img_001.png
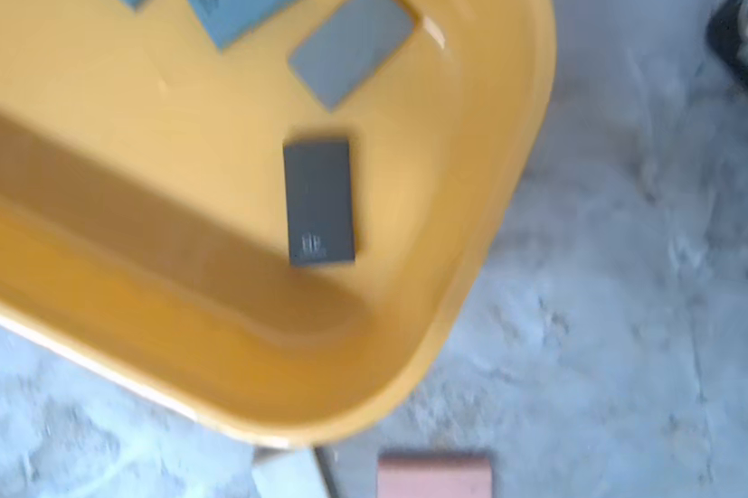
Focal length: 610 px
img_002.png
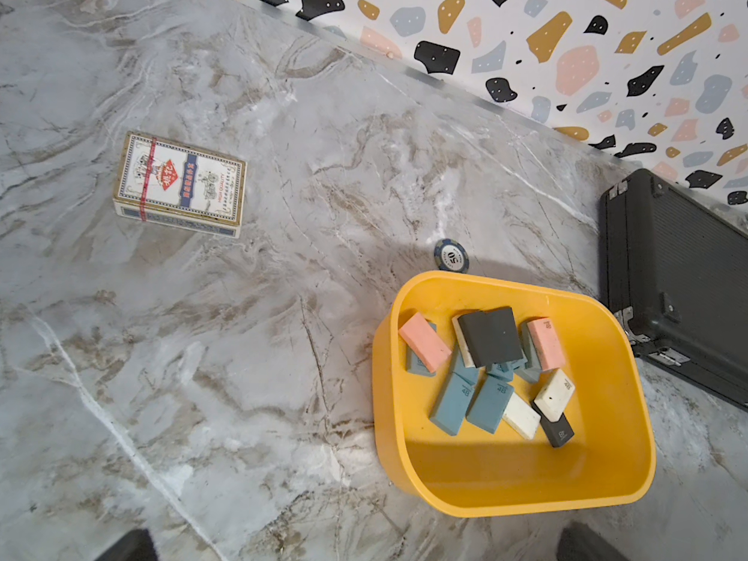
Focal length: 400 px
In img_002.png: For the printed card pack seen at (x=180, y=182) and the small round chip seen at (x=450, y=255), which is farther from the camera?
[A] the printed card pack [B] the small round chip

[B] the small round chip

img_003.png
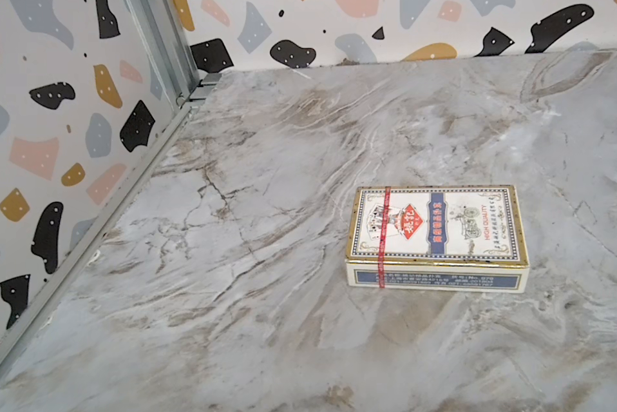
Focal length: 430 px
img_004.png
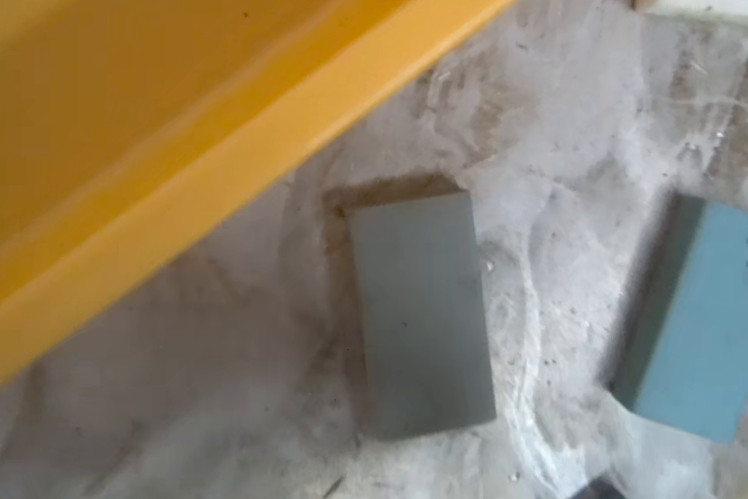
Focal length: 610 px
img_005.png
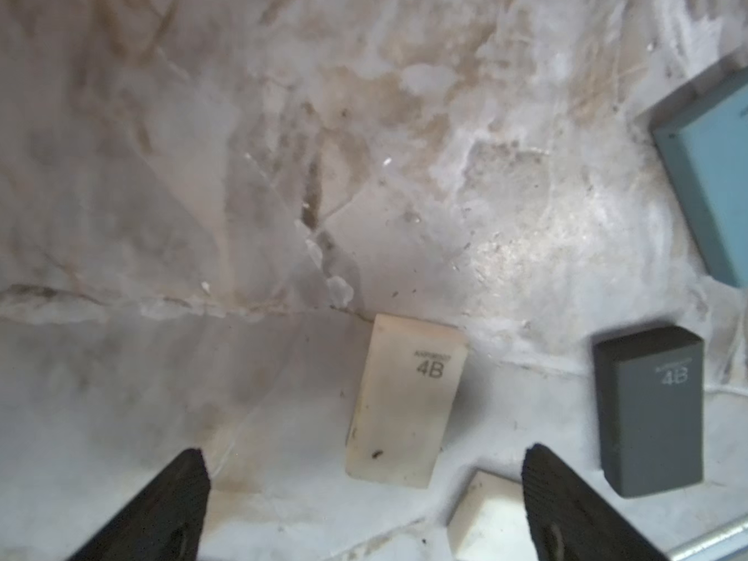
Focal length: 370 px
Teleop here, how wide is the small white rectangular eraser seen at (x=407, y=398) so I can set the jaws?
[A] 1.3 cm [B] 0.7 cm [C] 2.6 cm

[C] 2.6 cm

